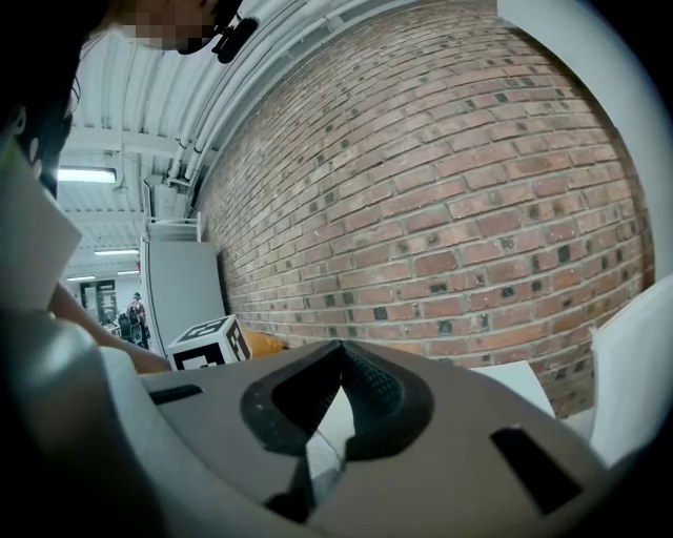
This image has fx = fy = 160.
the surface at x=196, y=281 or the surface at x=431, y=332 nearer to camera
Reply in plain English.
The surface at x=431, y=332, it seems.
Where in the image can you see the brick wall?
x=421, y=210
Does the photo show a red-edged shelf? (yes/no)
no
